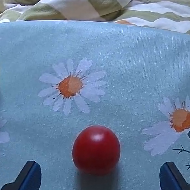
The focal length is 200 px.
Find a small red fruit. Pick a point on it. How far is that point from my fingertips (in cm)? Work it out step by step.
Where the fingertips would meet: pixel (100, 168), depth ~ 12.9 cm
Small red fruit: pixel (96, 150), depth ~ 11.9 cm
Forward = object depth - fingertip depth = 11.9 - 12.9 = -1.0 cm
Right of the fingertips ~ -0.3 cm
Down from the fingertips ~ -1.4 cm
Total distance = sqrt(forward**2 + right**2 + down**2) = sqrt((-1.0)**2 + (-0.3)**2 + (-1.4)**2) = 1.7 cm
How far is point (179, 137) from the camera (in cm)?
14.2
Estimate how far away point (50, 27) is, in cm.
21.6
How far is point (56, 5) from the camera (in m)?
0.412
